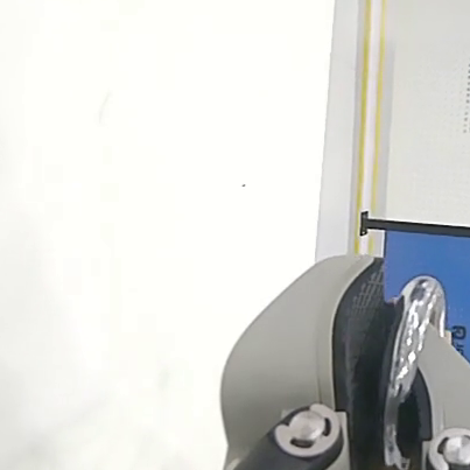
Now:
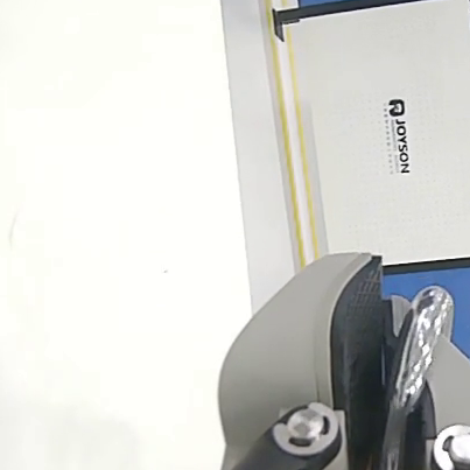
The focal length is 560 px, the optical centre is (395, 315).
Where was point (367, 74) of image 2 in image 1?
[459, 24]
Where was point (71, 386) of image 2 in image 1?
[132, 286]
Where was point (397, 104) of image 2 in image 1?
out of view
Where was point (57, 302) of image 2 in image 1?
[132, 194]
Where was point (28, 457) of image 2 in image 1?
[79, 351]
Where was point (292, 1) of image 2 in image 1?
out of view
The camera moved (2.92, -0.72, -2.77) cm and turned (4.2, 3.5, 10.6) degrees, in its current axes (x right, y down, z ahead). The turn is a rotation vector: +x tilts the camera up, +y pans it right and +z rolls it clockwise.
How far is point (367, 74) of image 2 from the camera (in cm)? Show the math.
In image 1: (459, 24)
Lens distortion: small
Corrected for the turn = (459, 24) rotated by (-4.2, -3.5, -10.6) degrees = (374, 71)
Parallax in x = 374 - 367 = 7 px, too small to triangulate
Depth by eye ~ 278.0 cm
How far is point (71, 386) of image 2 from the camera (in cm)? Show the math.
In image 1: (132, 286)
Lens distortion: too large to triangulate
Depth by eye ~ 34.3 cm
